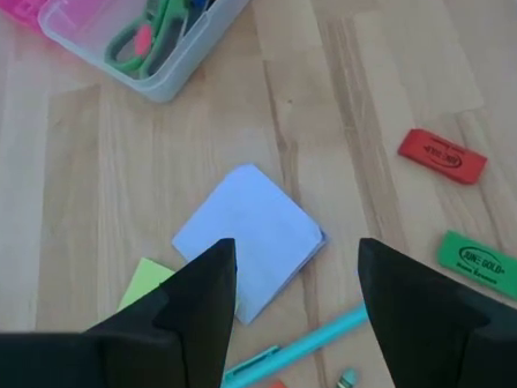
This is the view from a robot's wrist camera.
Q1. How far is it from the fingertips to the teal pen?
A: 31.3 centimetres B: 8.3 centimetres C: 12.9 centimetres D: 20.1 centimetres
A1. C

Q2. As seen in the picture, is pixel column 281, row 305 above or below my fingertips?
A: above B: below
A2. B

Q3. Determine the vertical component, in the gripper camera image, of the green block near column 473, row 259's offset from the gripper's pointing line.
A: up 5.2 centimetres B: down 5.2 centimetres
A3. B

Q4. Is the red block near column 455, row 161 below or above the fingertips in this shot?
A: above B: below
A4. A

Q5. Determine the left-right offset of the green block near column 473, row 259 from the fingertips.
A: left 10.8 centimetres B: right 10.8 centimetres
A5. B

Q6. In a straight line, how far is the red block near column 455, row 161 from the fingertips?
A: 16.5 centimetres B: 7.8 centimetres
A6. A

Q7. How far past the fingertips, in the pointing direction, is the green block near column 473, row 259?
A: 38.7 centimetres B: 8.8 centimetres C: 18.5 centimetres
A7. B

